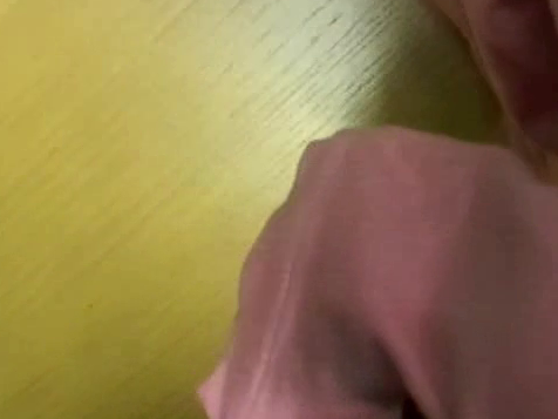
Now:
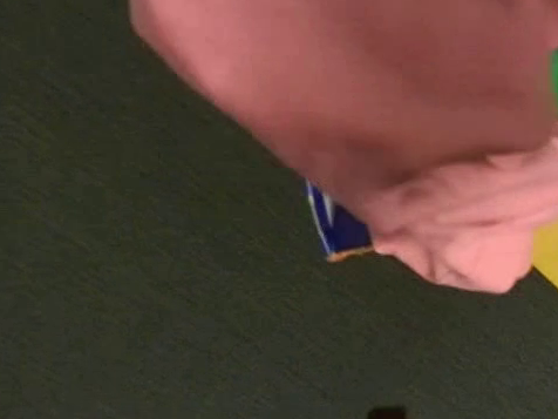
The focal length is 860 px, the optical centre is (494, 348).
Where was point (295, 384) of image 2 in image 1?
out of view
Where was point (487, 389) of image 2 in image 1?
out of view
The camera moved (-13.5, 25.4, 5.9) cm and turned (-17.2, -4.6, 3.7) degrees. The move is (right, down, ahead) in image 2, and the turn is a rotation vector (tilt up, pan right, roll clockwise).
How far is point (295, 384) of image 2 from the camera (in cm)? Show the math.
Same point in image 1: out of view, so can't triangulate
Estimated depth ≈ 153.0 cm
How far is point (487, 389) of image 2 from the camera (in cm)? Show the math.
Same point in image 1: out of view, so can't triangulate
Estimated depth ≈ 145.7 cm
